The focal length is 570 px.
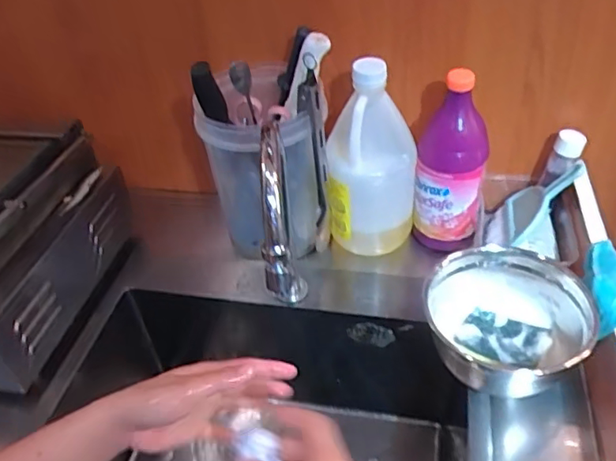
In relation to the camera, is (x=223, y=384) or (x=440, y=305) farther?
(x=440, y=305)

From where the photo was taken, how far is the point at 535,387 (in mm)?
574

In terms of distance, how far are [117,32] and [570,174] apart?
633mm

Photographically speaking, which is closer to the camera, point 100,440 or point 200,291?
point 100,440

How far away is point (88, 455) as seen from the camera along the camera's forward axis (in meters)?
0.419

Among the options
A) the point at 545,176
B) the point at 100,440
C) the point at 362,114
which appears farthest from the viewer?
the point at 545,176

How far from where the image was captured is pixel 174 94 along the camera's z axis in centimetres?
83.9

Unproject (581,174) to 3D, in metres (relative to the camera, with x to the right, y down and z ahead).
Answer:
(0.341, -0.070, 0.704)

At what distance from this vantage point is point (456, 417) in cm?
82.2

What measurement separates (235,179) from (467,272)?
30.2cm

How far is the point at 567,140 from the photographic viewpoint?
71.7 centimetres

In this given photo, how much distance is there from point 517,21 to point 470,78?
11.7 centimetres

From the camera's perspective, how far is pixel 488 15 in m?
0.702

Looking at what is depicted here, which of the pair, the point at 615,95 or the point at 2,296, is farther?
the point at 615,95

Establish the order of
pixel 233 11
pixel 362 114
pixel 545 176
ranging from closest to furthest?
1. pixel 362 114
2. pixel 545 176
3. pixel 233 11

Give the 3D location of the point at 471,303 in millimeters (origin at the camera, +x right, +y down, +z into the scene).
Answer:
(188, 84, 650)

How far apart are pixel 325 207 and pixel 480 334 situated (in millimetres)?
244

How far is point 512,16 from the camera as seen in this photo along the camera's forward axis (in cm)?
68.6

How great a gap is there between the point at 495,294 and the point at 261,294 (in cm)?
29.1

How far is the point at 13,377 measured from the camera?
0.622 metres

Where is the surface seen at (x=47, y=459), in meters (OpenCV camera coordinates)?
(-0.189, 0.166, 0.410)

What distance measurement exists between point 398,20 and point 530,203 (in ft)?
1.059

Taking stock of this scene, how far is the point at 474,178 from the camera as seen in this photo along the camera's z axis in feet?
2.286
